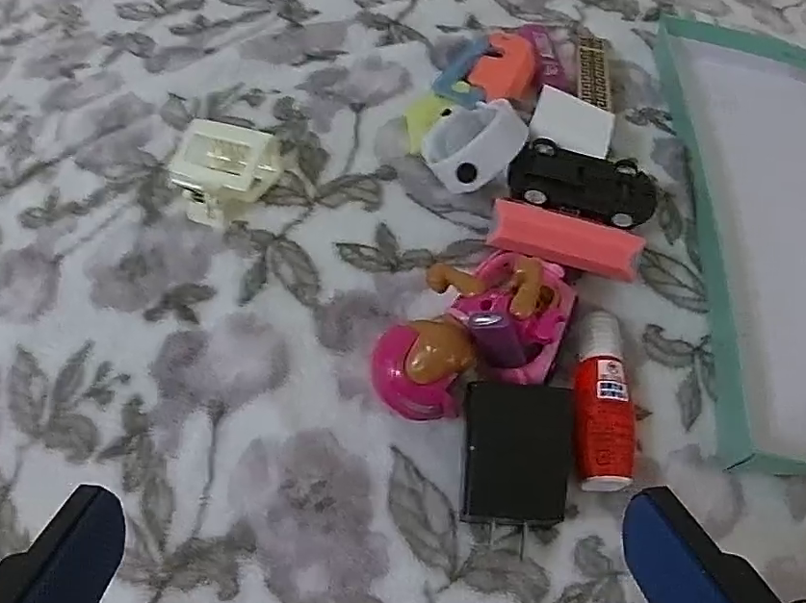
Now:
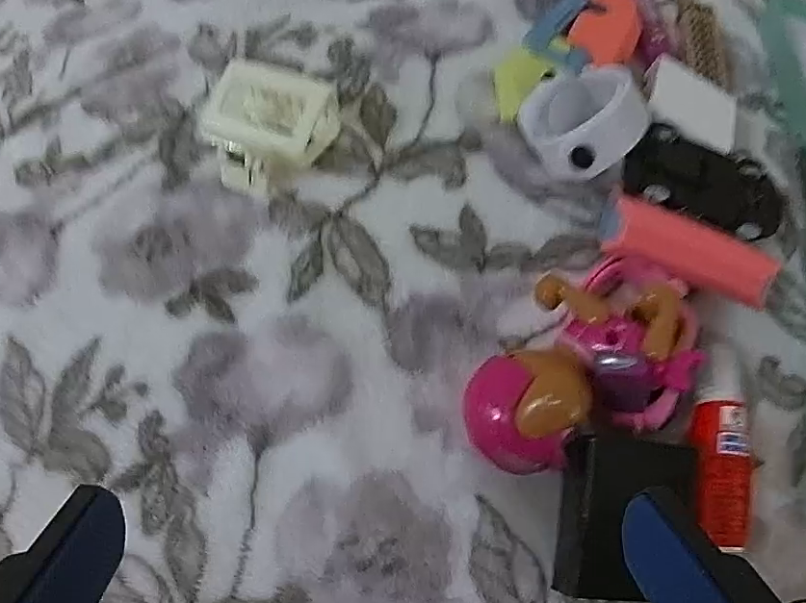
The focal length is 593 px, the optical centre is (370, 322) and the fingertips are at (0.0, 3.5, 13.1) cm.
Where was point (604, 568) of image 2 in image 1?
[492, 490]
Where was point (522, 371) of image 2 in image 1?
[411, 333]
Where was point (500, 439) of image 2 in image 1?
[399, 390]
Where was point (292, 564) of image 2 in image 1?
[242, 507]
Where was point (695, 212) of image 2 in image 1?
[573, 208]
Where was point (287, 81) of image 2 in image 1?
[237, 134]
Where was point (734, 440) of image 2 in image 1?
[612, 387]
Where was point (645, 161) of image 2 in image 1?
[526, 172]
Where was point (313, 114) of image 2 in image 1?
[257, 159]
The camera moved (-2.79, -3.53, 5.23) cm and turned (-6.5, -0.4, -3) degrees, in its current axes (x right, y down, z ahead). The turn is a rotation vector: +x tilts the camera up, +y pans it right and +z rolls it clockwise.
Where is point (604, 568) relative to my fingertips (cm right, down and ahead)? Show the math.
Match in image 1: (492, 490)
Lens distortion: too large to triangulate
Depth ≈ 15.9 cm
Right of the camera ≈ 7.1 cm
Down from the camera ≈ 7.5 cm
From the fingertips = (right, down, depth) − fingertips = (7.1, 7.5, 15.9) − (0.0, 3.5, 13.1) = (7.1, 4.0, 2.8) cm
Between the fingers? no
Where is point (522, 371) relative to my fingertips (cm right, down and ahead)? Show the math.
Match in image 1: (411, 333)
Lens distortion: small
Corrected for the turn = (411, 333) rotated by (6.5, 0.4, 3) degrees = (416, 268)
Shift in x = 416 − 522 = -106 px
Pixels from centre = 416 − 370 = 46 px
Depth = (focal length × move right − pixels from centre × move ahead) / shift = (593 × (-2.79) − 46 × 5.23) / (-106) = (-1654.47 − 240.58) / (-106) = -1895.05 / (-106) = 17.9 cm
Right of the camera = (x − centre x) × depth / focal length = (522 − 370) × 17.9 / 593 = 4.6 cm
Down from the camera = (y − centre y) × depth / focal length = (371 − 322) × 17.9 / 593 = 1.5 cm
From the fingertips = (right, down, depth) − fingertips = (4.6, 1.5, 17.9) − (0.0, 3.5, 13.1) = (4.6, -2.0, 4.8) cm
Between the fingers? no
